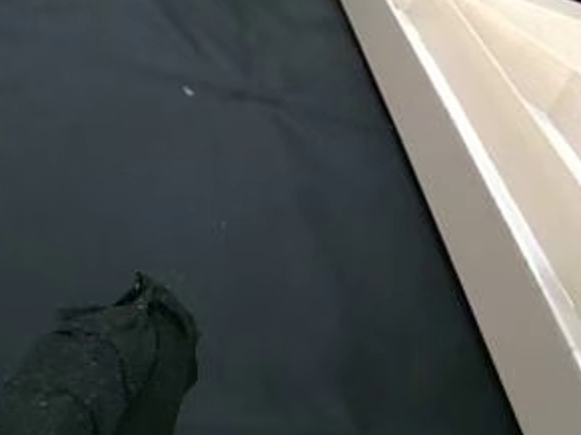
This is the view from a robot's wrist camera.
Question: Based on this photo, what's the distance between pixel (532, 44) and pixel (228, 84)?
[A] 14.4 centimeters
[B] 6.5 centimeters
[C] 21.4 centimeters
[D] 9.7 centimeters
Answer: C

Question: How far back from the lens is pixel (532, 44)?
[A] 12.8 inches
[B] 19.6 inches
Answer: B

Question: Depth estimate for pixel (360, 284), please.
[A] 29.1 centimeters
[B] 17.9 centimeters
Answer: A

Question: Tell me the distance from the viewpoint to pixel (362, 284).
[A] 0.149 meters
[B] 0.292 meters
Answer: B

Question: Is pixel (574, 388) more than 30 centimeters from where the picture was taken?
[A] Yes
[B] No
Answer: B

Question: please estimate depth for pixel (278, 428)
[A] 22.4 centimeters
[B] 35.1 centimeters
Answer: A

